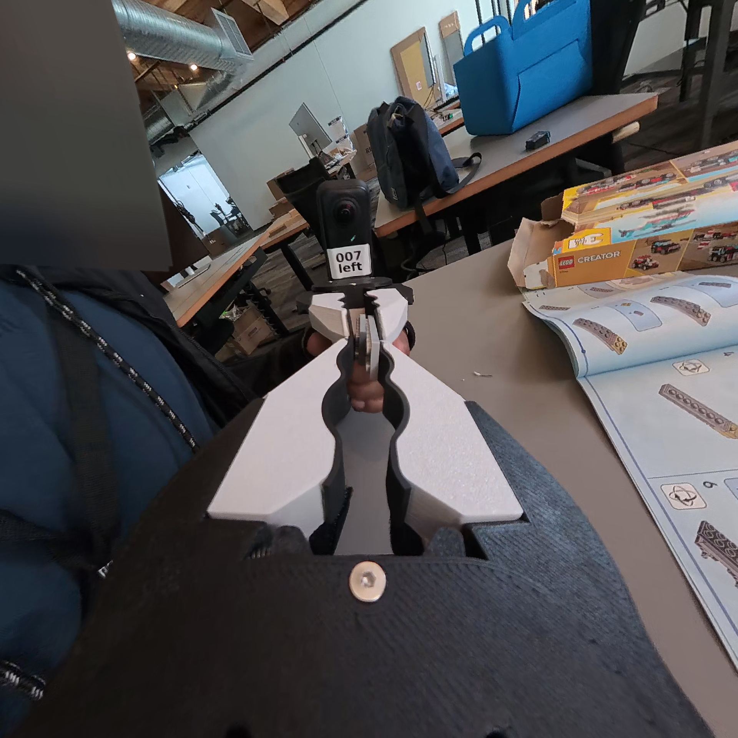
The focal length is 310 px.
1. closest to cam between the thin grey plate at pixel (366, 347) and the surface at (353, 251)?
The thin grey plate at pixel (366, 347).
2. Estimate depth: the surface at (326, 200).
Roughly 256 millimeters.
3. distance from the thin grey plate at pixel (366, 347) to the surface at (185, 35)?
Roughly 5289 millimeters.
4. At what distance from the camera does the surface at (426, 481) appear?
Roughly 71 millimeters.
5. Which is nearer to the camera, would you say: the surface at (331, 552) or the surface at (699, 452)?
The surface at (699, 452).
